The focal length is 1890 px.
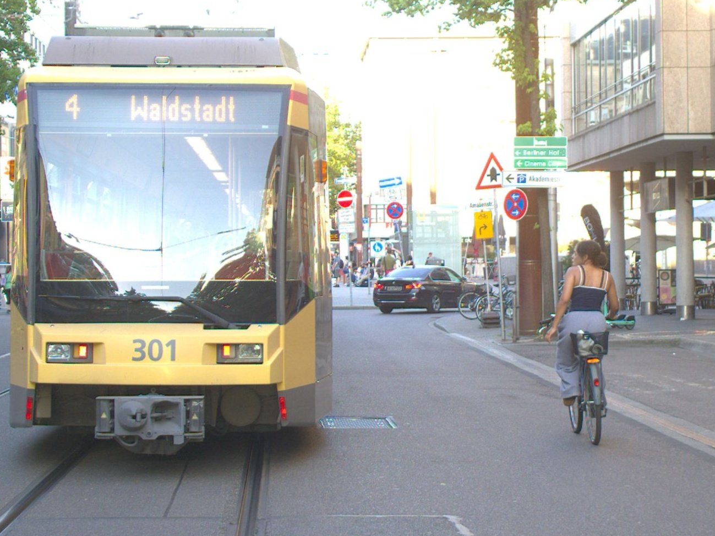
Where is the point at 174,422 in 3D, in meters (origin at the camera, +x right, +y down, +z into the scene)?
(-1.25, 1.04, 12.81)

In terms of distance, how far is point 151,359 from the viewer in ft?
42.4

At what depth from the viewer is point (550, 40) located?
38.4 meters

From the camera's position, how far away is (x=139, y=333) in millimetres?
13068

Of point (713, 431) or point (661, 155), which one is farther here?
point (661, 155)

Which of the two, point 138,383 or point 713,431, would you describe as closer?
point 138,383

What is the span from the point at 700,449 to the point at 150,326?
531 centimetres

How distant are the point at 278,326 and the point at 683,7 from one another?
86.7 ft

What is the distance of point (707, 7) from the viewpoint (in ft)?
125

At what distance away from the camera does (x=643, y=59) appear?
43.7 m

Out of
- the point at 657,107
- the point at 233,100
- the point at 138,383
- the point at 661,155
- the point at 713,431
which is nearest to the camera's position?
the point at 138,383

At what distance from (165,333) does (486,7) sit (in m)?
20.8

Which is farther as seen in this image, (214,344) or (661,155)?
(661,155)

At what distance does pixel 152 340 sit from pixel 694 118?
88.0 ft

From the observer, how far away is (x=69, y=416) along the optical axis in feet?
46.0

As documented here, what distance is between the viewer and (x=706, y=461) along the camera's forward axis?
15007 mm

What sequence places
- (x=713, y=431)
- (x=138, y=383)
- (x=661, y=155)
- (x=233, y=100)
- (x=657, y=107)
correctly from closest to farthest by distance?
(x=138, y=383) → (x=233, y=100) → (x=713, y=431) → (x=657, y=107) → (x=661, y=155)

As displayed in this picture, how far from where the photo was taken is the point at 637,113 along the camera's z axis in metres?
43.3

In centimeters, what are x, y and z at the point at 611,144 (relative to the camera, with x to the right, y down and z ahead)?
(624, -302, 4643)

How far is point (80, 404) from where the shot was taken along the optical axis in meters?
14.0

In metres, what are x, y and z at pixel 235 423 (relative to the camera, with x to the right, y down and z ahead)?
(-0.94, 1.20, 14.60)

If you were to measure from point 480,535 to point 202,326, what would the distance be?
3.29 metres

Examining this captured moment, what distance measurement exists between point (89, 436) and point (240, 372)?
8.58 feet
